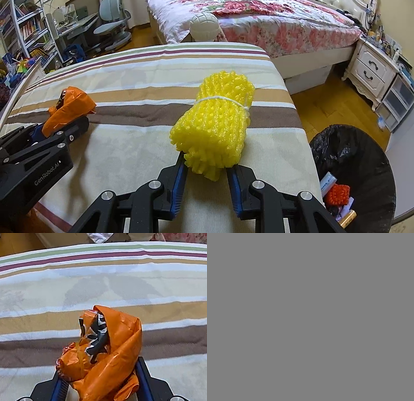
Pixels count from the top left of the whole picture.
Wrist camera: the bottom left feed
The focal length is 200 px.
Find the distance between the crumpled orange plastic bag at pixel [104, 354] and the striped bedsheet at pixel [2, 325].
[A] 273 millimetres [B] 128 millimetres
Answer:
B
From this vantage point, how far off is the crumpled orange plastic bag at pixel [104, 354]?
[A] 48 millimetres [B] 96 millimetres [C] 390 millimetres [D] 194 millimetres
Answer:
B
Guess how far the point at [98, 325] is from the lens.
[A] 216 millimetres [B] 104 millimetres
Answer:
B
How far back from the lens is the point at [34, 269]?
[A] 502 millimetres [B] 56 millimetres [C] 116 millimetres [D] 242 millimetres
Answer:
D
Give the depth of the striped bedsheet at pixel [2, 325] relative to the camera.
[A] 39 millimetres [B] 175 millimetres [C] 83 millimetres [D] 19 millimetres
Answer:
B
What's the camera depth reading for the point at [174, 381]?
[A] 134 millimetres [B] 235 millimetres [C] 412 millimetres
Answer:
A
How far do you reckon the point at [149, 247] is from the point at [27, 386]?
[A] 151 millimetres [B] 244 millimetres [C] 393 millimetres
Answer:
B
